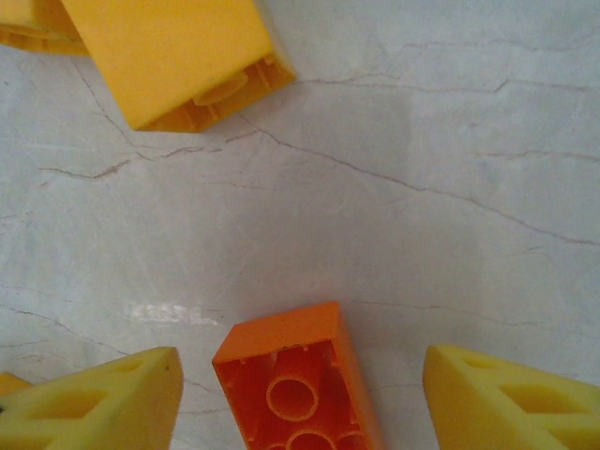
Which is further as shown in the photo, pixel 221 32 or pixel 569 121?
pixel 569 121

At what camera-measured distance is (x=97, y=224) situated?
111mm

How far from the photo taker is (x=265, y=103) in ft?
0.315

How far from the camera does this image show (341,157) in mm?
97

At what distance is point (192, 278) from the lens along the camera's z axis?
111mm

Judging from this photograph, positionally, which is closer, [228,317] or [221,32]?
[221,32]

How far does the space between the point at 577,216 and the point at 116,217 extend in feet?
0.413

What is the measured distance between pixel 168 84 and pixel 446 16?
0.217 feet

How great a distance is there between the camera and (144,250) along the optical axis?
0.111 metres

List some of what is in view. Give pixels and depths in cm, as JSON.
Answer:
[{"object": "small orange-red studded plastic brick", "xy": [295, 384], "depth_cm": 9.8}, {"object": "pale marbled bench", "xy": [422, 141], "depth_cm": 9.3}]

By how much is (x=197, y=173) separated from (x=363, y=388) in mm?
75

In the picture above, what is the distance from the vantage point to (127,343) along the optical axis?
11.9 centimetres

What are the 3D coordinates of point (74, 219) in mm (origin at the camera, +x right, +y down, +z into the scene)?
(-68, -2, 112)

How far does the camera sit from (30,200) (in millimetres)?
113

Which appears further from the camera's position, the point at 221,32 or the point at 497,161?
the point at 497,161

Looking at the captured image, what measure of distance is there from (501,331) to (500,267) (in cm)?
1.9

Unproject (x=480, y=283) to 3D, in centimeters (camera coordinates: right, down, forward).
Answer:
(5.0, 1.5, 9.9)

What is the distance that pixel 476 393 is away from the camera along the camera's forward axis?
0.220 ft
